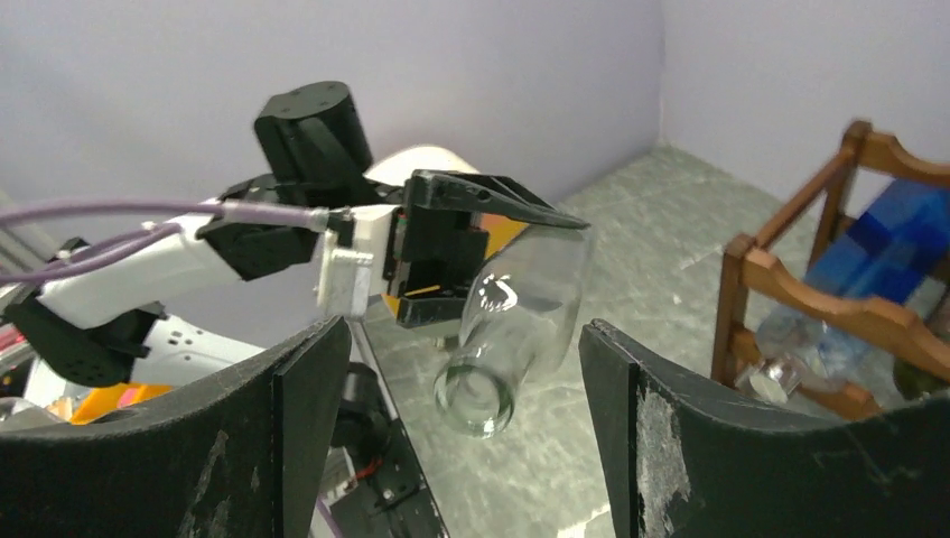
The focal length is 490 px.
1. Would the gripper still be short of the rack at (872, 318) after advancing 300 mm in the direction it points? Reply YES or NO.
NO
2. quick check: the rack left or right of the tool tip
Right
